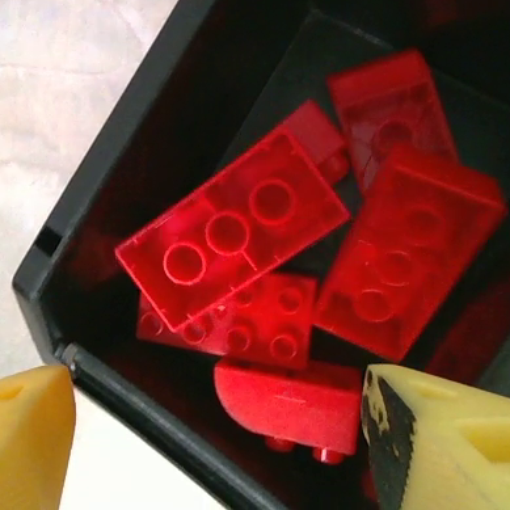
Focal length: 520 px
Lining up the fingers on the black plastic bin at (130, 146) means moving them 0.023 metres to the left and 0.024 metres up.
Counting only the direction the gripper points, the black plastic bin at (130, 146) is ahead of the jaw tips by 0.062 metres.
